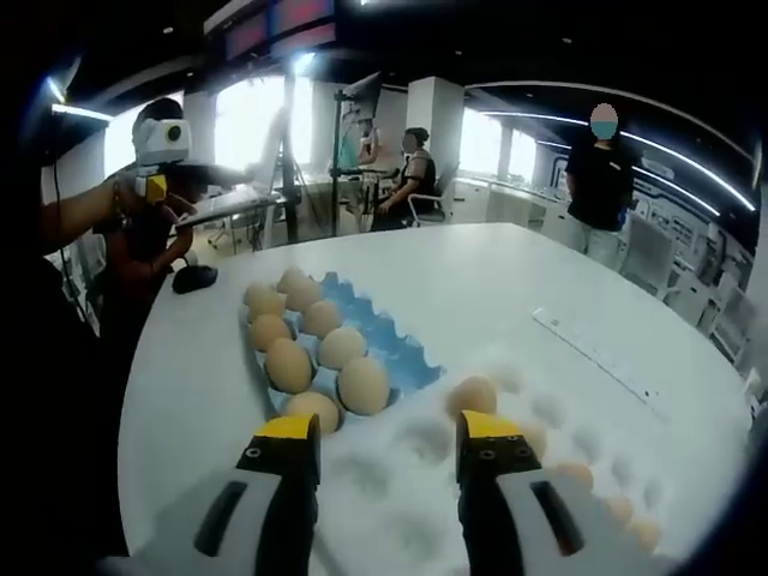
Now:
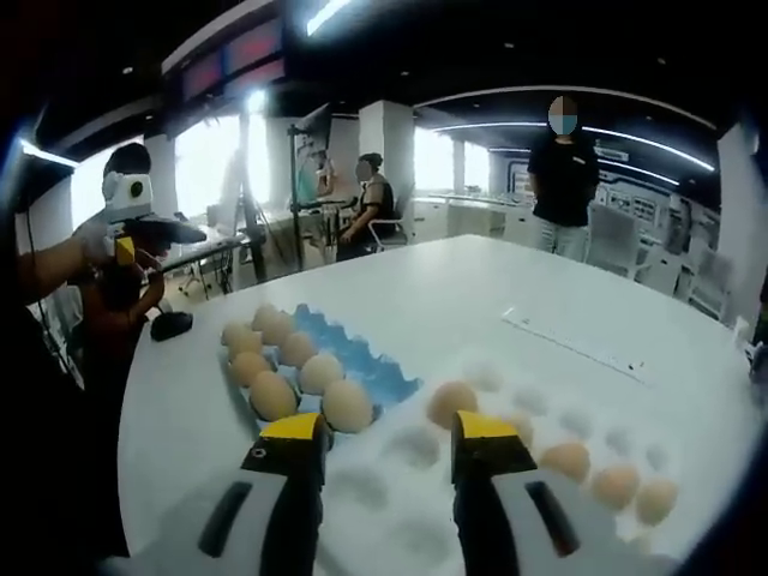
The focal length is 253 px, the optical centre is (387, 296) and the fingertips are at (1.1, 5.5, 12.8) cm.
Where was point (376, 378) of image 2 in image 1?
[399, 359]
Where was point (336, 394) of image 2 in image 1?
[354, 371]
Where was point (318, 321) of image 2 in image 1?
[346, 291]
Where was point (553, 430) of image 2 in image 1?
[565, 446]
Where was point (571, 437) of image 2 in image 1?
[581, 457]
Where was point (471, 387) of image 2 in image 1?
[493, 386]
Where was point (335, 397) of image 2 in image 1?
[352, 375]
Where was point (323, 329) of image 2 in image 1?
[350, 300]
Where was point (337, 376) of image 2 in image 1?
[358, 352]
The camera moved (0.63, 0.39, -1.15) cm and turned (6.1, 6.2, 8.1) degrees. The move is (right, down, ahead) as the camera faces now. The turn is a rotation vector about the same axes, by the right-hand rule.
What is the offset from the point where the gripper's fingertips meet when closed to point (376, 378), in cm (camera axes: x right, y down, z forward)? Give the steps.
Match in image 1: (399, 359)
Lens distortion: too large to triangulate
Estimated depth ≈ 23.6 cm
Right of the camera ≈ -1.1 cm
Down from the camera ≈ 8.0 cm
From the fingertips = (right, down, depth) - fingertips = (-1.1, 8.0, 23.6) - (1.1, 5.5, 12.8) = (-2.2, 2.5, 10.8) cm
Would the fingertips close on that exact spot? no
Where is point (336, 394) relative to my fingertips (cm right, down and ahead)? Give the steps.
Match in image 1: (354, 371)
Lens distortion: too large to triangulate
Estimated depth ≈ 18.7 cm
Right of the camera ≈ -4.0 cm
Down from the camera ≈ 7.8 cm
From the fingertips = (right, down, depth) - fingertips = (-4.0, 7.8, 18.7) - (1.1, 5.5, 12.8) = (-5.1, 2.3, 5.9) cm
Would the fingertips close on that exact spot? no
